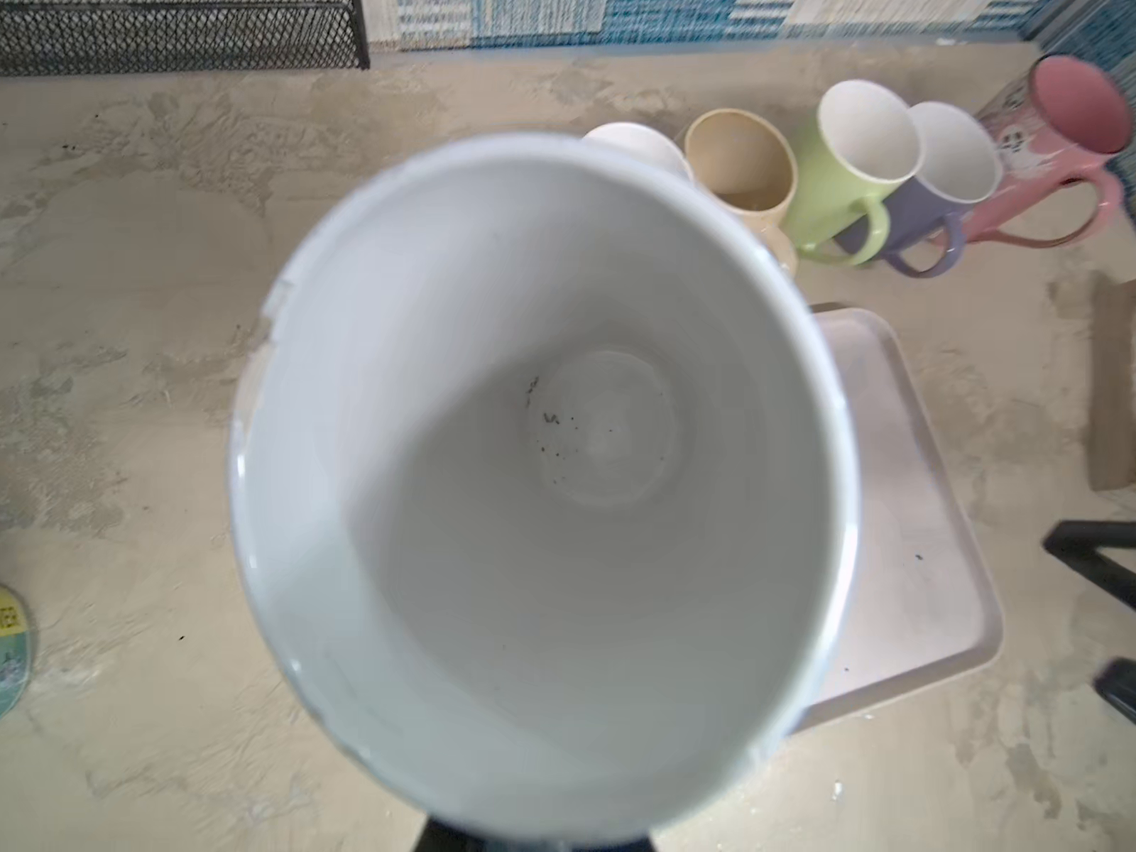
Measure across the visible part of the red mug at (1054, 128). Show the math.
True span ≈ 16.5 cm
Endpoints: (1039, 247), (1064, 56)
Span in pixels = √((1064 - 1039)² + (247 - 56)²) = 193 px
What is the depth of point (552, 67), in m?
0.407
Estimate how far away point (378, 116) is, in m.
0.374
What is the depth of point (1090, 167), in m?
0.347
